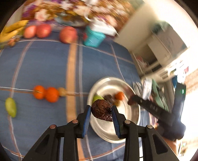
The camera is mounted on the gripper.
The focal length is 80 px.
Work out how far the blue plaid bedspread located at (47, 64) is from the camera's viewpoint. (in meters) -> 0.191 m
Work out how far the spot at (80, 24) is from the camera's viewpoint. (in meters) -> 0.263 m
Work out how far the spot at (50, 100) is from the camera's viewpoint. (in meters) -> 0.153 m
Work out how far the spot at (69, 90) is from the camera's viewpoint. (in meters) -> 0.209 m
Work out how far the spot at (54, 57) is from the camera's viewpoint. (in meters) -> 0.210 m
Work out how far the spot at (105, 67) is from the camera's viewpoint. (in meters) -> 0.308 m
